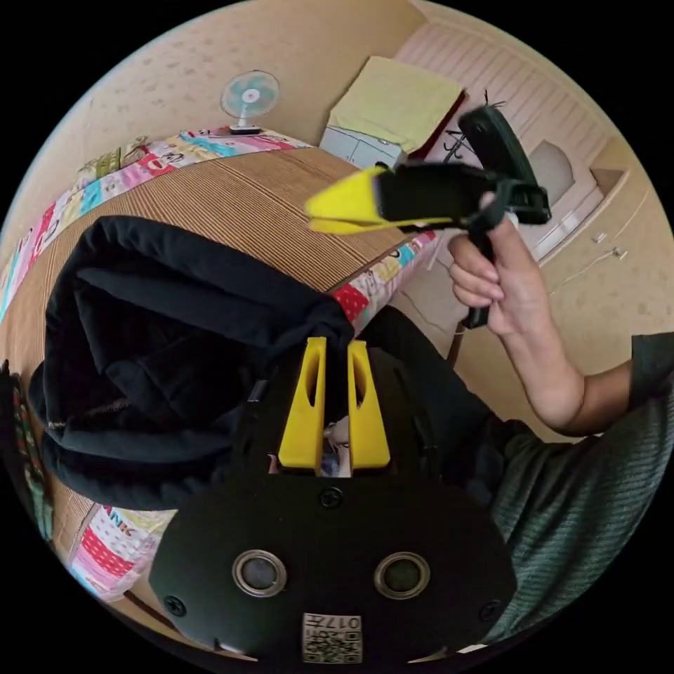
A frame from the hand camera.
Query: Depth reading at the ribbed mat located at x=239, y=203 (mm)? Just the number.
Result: 408
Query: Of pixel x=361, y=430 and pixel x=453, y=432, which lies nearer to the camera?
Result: pixel x=361, y=430
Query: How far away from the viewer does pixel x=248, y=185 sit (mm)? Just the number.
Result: 458
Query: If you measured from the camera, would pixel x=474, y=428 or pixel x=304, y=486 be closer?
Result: pixel x=304, y=486
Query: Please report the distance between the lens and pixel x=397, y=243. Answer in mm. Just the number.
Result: 547
